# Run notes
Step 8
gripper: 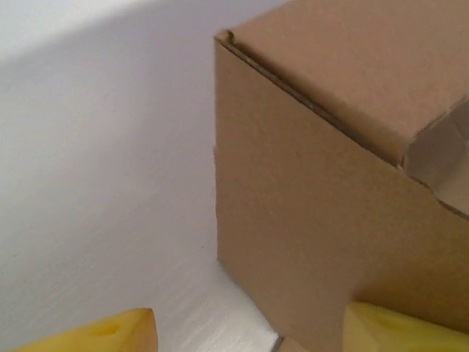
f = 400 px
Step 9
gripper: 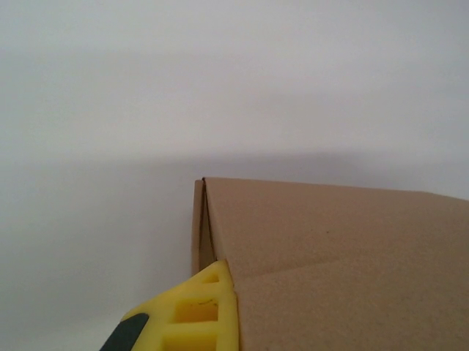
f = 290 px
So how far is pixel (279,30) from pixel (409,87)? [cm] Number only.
16.8
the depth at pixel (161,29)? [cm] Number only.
27.2
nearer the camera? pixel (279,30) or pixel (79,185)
pixel (79,185)
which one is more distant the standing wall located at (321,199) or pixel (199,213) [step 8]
pixel (199,213)
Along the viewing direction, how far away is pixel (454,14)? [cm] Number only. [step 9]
45.4
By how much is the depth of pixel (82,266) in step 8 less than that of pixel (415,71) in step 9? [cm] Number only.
21.6
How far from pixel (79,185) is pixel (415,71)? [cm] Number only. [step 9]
39.2
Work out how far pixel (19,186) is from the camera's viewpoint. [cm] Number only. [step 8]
13.8
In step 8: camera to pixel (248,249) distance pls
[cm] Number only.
12.3
